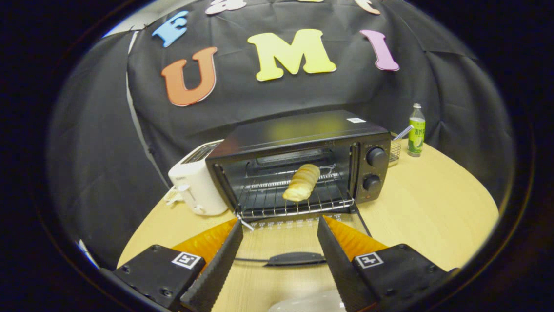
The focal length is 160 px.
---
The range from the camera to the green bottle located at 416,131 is 360 mm.
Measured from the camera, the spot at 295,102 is 614 mm away.
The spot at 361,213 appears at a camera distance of 275 mm.
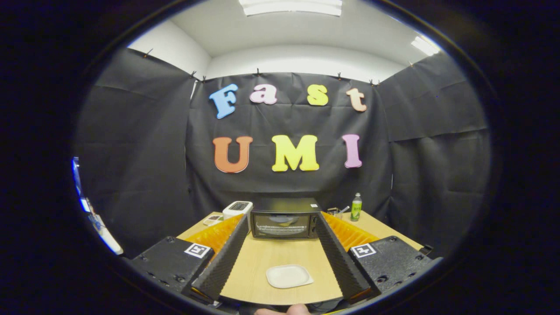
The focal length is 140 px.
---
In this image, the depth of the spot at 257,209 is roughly 601 mm.
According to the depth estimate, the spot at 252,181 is 1012 mm from the camera.
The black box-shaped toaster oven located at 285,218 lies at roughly 581 mm from the camera.
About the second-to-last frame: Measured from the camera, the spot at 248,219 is 325 mm away.
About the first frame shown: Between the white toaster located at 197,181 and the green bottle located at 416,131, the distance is 637 mm.
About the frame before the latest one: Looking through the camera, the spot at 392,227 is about 214 mm away.
